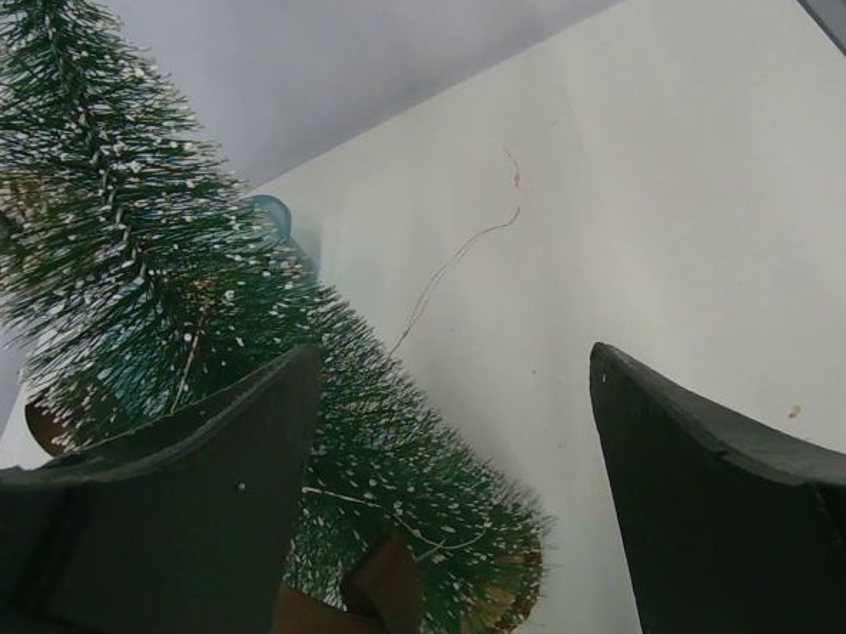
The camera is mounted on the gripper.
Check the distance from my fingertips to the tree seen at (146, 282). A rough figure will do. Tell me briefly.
About 9 cm.
